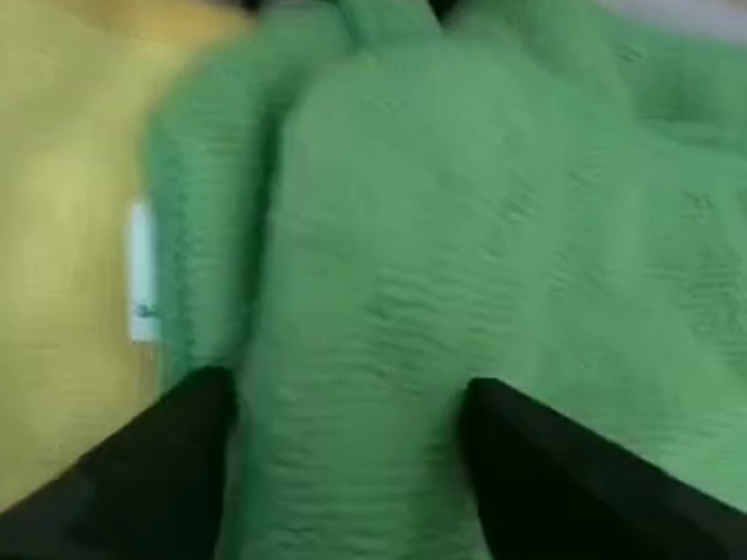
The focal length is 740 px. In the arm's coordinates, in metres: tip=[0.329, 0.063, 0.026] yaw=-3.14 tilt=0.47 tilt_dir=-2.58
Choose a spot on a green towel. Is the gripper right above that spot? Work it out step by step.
Green towel: at (349, 429)
Where the gripper would land: (349, 398)
Offset right in the picture: about -0.007 m
Offset up in the picture: about 0.000 m
Picture right, in the arm's axes = (cos(yaw), sin(yaw)) = (cos(-3.14), sin(-3.14)) = (-1.000, -0.002)
Picture up, in the arm's axes = (-sin(yaw), cos(yaw)) = (0.002, -1.000)
Move = offset right * picture right + offset up * picture up = -0.007 * (-1.000, -0.002) + 0.000 * (0.002, -1.000) = (0.007, 0.000) m
Goal = tip + move = (0.329, 0.063) + (0.007, 0.000) = (0.336, 0.063) m
Distance to move = sqrt(0.007^2 + 0.000^2) = 0.007 m
Lined up (within 0.02 m)? 0.007 < 0.02, so yes
